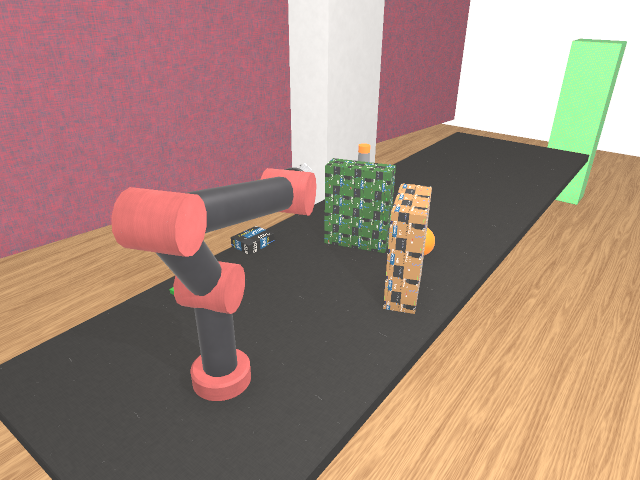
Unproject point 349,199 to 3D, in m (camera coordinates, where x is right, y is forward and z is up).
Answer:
(0.071, 1.140, 0.097)

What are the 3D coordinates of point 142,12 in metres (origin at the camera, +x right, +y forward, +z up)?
(-1.050, 2.810, 1.346)

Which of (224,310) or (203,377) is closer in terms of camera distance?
(224,310)

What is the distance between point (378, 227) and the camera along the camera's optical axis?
1147mm

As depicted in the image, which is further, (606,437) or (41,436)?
(606,437)

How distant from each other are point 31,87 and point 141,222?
2.56 metres

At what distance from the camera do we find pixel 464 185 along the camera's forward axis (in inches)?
62.38

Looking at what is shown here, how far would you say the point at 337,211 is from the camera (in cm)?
116.5

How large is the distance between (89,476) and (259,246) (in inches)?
25.36

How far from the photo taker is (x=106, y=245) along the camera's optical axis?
9.399ft

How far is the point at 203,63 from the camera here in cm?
319.1

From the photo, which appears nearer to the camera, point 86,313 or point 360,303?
point 360,303

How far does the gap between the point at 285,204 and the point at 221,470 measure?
39.2cm

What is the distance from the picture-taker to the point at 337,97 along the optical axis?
3065 mm

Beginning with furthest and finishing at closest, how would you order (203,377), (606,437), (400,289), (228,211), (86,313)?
(86,313) → (606,437) → (400,289) → (203,377) → (228,211)

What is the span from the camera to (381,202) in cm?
111.5

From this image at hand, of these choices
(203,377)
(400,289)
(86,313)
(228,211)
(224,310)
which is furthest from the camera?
(86,313)

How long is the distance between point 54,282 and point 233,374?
2.16m

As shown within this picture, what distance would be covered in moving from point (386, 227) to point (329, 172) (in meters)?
0.19

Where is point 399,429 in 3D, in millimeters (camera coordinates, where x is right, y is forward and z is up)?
(280, 1675, -668)

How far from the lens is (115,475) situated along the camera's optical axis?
2.082 ft

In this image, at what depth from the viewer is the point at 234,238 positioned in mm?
1181

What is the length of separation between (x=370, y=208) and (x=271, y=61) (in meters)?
2.79
